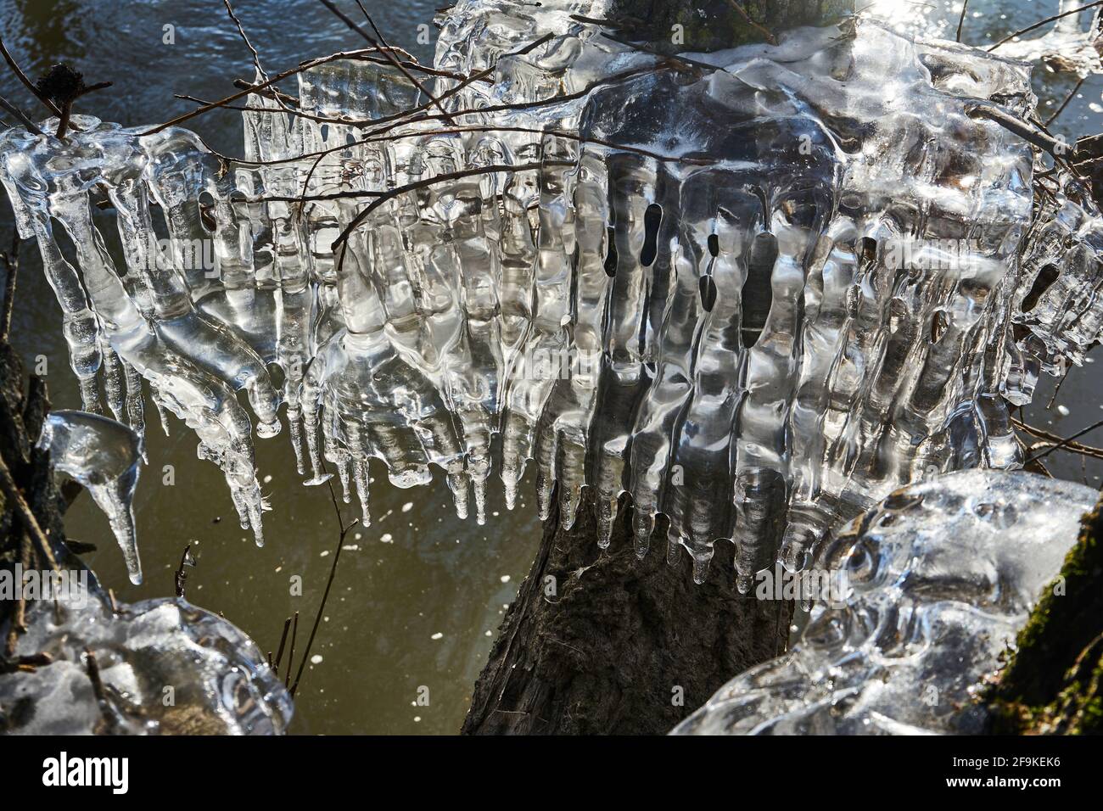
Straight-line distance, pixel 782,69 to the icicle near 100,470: 57 centimeters.
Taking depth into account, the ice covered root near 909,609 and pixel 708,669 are 47 centimeters apart.
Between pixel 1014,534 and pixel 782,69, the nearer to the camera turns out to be pixel 1014,534.
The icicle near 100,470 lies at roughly 97 centimeters from the camera.
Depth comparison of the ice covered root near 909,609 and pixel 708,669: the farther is pixel 708,669.
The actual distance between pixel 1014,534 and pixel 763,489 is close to 32 centimeters.
